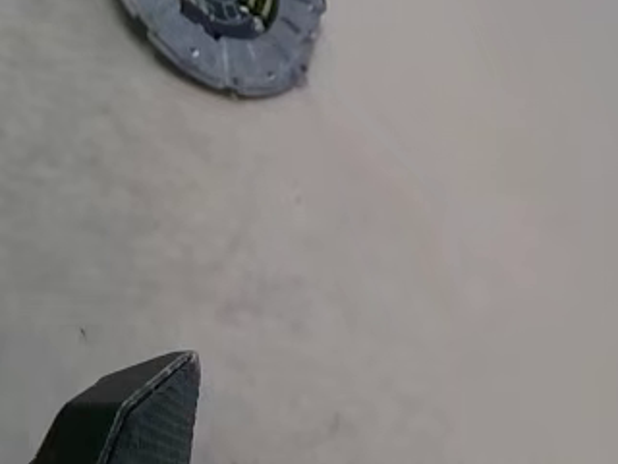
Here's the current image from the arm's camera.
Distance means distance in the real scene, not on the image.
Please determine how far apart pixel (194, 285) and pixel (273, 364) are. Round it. Looks like 0.03 m.
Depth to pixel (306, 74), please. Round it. Depth: 0.26 m.
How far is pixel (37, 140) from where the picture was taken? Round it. Somewhere near 0.18 m.
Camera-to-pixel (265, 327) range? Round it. 0.20 m.
